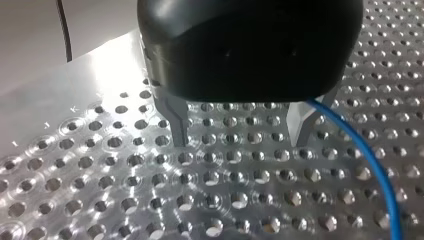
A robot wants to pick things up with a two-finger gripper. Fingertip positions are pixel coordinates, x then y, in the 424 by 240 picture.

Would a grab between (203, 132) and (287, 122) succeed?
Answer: No

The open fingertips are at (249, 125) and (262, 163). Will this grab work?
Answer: No

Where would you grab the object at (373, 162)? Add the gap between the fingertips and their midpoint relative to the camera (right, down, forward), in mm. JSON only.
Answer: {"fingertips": [[343, 132], [361, 164]], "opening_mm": 22, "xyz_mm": [73, 10, 162]}

